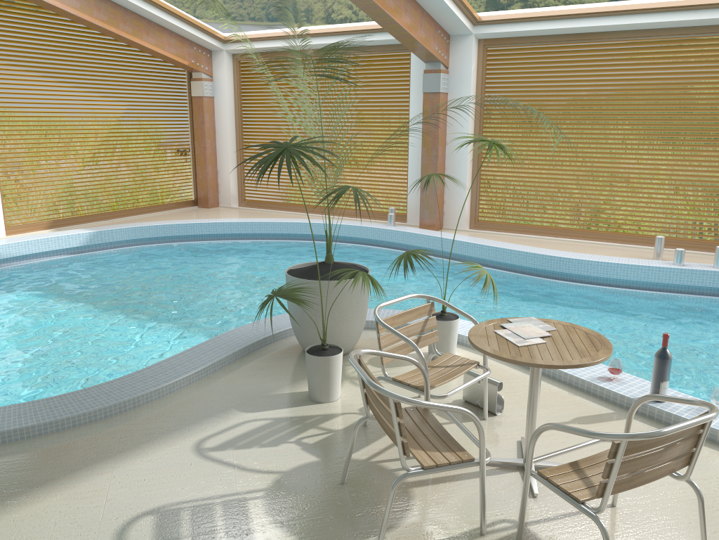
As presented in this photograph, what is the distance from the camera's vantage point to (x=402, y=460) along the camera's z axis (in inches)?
103

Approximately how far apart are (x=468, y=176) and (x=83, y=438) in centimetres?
776

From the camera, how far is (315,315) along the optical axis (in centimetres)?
461

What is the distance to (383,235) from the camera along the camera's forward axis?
1005 centimetres

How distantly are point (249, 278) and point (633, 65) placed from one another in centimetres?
624

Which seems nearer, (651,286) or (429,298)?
(429,298)

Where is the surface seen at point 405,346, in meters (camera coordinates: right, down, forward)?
(0.28, 0.46, 3.73)

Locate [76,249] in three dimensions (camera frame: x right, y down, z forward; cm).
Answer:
(-435, -31, 959)

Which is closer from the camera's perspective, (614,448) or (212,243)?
(614,448)

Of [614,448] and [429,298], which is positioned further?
[429,298]

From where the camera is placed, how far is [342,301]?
4591mm

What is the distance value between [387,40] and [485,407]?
799 centimetres

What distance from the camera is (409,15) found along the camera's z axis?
8.46 m

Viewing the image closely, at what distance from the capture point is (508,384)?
434 centimetres

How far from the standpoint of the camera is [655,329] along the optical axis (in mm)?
6288

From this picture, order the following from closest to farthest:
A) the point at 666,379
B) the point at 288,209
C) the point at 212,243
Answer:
1. the point at 666,379
2. the point at 212,243
3. the point at 288,209

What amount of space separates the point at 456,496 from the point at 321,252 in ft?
22.8

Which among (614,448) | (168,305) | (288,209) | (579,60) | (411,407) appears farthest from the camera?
(288,209)

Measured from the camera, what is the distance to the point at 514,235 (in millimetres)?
9834

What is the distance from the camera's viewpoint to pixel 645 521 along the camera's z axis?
2.87 m

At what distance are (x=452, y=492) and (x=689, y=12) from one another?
7.69m

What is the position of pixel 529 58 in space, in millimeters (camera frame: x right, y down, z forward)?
(2632, -3272, 9624)

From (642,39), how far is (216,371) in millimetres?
7527
